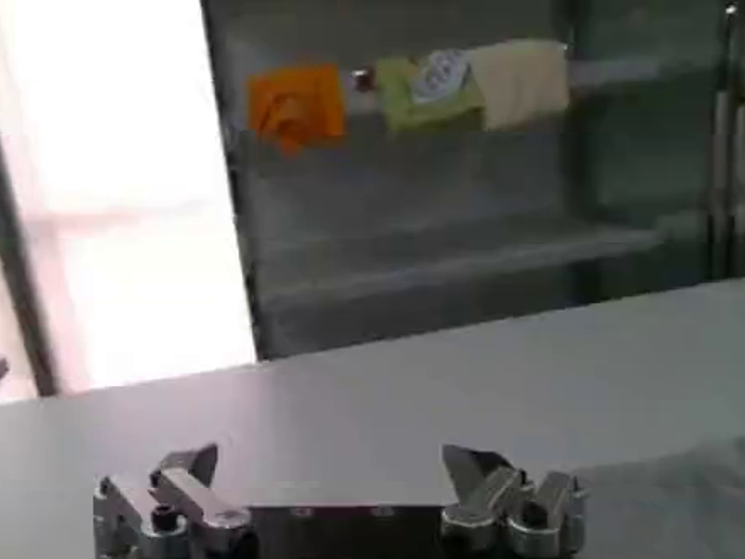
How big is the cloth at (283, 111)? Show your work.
Real size ~ 17.7 cm
Edges: (250, 114), (343, 106)
Size in pixels = sqrt((343 - 250)**2 + (114 - 106)**2) = 93 px
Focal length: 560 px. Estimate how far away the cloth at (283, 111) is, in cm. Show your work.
Distance = focal length * real size / size in pixels = 560 * 17.7 / 93 = 106.6 cm
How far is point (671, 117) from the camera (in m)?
1.165
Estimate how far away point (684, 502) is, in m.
0.312
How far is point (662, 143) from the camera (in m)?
1.204
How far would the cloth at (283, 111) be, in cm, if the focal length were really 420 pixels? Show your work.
Distance = focal length * real size / size in pixels = 420 * 17.7 / 93 = 79.9 cm
